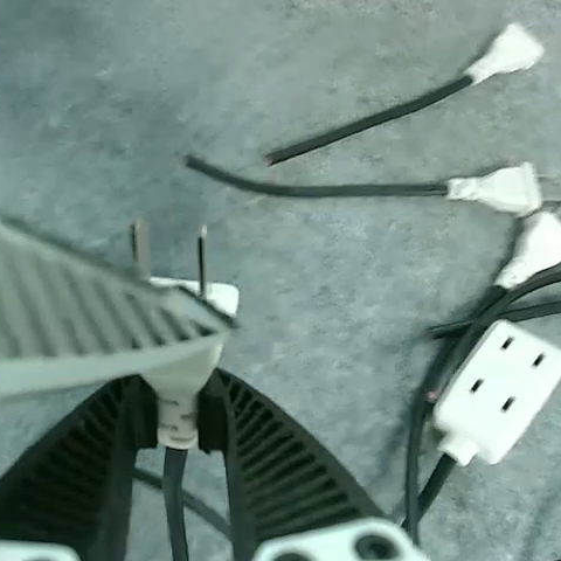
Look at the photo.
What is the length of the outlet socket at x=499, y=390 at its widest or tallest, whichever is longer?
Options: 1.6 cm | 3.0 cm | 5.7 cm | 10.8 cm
5.7 cm
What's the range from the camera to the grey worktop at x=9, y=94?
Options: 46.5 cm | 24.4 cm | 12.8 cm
24.4 cm
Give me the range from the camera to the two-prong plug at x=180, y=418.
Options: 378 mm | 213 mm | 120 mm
120 mm
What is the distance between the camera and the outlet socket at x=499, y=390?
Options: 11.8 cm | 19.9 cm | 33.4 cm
19.9 cm
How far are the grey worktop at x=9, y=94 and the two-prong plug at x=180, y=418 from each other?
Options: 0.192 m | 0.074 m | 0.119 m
0.192 m
